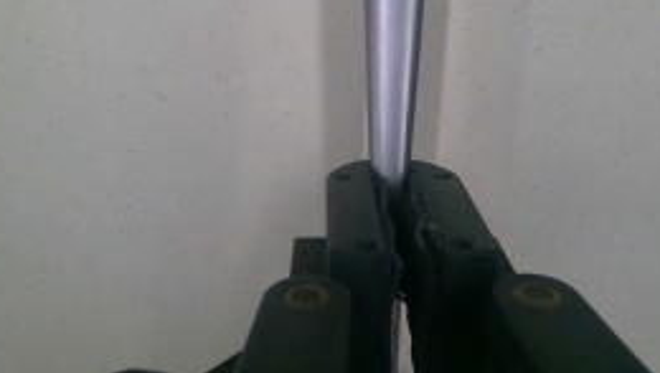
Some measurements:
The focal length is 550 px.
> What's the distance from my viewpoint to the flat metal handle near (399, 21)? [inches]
Estimated at 3.3 inches.
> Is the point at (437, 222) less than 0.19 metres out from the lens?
yes
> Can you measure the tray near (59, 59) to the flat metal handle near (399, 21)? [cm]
It comes to 8.2 centimetres.
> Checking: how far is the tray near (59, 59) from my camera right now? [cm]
Around 12.4 centimetres.
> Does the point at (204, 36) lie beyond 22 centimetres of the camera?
no
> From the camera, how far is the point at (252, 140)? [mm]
Estimated at 124 millimetres.
